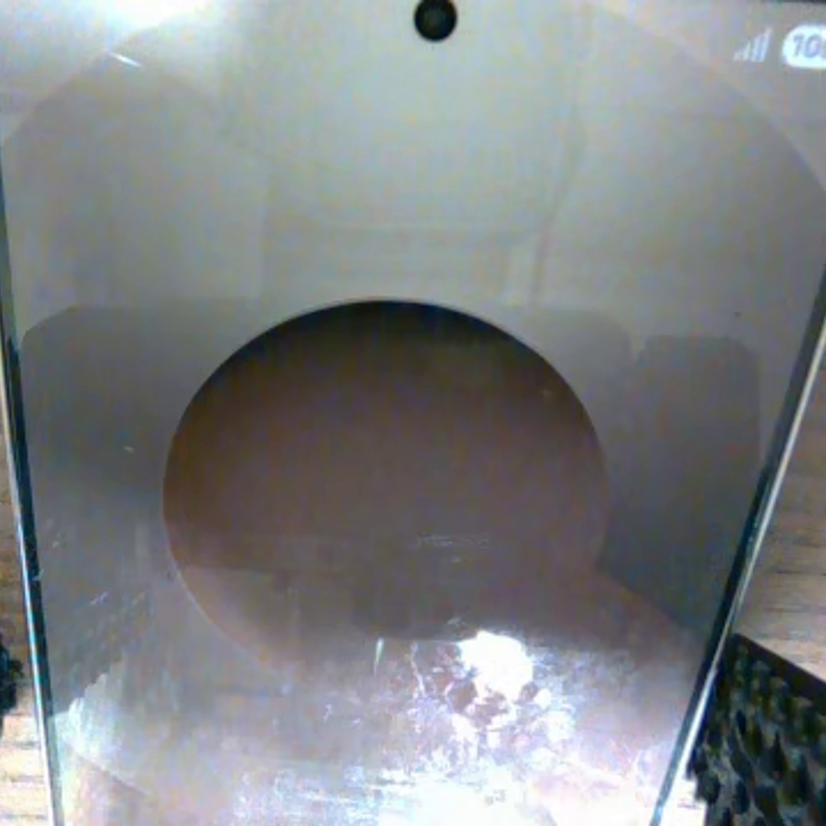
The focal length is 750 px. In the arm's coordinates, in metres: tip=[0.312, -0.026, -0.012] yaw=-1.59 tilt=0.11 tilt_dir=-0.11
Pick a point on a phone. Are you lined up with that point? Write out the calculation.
Phone: at (421, 244)
Where the gripper would land: (339, 677)
Gap right in the picture ≈ 0.007 m
Gap up in the picture ≈ 0.055 m
Picture right, in the arm's axes = (cos(yaw), sin(yaw)) = (cos(-1.59), sin(-1.59)) = (-0.019, -1.000)
Picture up, in the arm's axes = (-sin(yaw), cos(yaw)) = (1.000, -0.019)
Move = gap right × picture right + gap up × picture up = 0.007 × (-0.019, -1.000) + 0.055 × (1.000, -0.019) = (0.055, -0.008) m
Target = tip + move = (0.312, -0.026) + (0.055, -0.008) = (0.367, -0.034) m
Distance to move = √(0.055² + (-0.008)²) = 0.056 m
Lined up (within 0.02 m)? 0.056 ≥ 0.02, so no
